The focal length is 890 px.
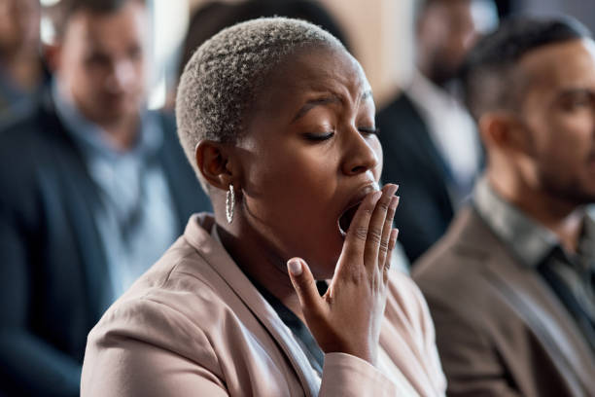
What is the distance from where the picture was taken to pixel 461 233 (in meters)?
2.08

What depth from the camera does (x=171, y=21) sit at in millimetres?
4891

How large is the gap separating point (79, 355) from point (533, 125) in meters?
1.32

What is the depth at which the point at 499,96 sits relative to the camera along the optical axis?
2227 millimetres

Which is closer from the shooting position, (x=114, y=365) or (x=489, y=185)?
(x=114, y=365)

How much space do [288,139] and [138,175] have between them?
154cm

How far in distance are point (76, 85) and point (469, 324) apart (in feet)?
4.65

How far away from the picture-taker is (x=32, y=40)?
379cm

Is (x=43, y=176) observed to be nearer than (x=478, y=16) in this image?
Yes

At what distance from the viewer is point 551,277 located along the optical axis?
2045mm

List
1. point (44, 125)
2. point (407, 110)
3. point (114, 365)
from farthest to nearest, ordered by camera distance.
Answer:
point (407, 110)
point (44, 125)
point (114, 365)

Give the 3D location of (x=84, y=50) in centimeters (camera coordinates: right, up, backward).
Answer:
(-63, 44, -262)

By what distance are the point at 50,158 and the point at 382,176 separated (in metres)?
1.16

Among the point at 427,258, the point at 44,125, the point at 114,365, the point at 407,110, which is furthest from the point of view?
the point at 407,110

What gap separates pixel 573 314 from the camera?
6.55 feet

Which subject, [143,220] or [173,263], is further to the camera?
[143,220]

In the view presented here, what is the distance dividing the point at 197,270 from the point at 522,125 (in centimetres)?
117

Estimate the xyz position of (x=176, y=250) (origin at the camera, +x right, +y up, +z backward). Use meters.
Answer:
(-0.18, -0.08, -1.31)

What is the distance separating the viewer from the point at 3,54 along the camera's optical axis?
149 inches

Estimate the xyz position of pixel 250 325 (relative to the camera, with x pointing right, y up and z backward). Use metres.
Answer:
(-0.06, -0.17, -1.21)

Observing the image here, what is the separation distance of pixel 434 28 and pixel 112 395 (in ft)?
10.0

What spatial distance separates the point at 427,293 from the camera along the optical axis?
6.33ft

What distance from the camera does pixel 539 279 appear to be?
79.1 inches
